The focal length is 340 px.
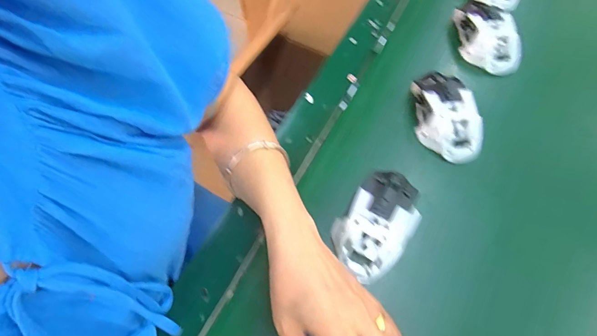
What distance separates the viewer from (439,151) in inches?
14.99

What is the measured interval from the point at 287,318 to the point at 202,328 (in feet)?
0.33

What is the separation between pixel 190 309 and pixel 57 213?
0.572ft

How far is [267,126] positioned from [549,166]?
1.624ft

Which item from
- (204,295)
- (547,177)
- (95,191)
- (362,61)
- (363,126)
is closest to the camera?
(95,191)

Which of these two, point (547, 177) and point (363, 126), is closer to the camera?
point (363, 126)

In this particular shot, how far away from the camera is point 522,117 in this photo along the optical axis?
2.408 ft

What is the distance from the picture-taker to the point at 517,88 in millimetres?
729

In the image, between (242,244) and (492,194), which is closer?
(242,244)

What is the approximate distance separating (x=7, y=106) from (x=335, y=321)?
0.23 metres

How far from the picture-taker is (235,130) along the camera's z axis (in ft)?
1.14

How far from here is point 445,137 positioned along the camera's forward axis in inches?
14.72

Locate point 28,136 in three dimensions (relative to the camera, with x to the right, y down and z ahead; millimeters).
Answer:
(-134, -16, 168)

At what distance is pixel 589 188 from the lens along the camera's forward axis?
0.49 meters

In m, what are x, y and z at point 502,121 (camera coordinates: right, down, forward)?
(0.461, -0.104, 0.766)

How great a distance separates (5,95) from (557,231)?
625 mm

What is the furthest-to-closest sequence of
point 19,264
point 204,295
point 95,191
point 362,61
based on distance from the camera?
point 362,61
point 204,295
point 95,191
point 19,264

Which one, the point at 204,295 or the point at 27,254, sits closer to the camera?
the point at 27,254

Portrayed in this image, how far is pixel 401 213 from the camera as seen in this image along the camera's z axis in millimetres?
324

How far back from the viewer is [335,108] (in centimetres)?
41.5

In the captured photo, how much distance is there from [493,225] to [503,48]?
308 mm

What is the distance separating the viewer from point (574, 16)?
1.896 feet

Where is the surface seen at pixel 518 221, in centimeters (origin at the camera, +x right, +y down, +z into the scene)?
(35.8, 8.8, 55.3)
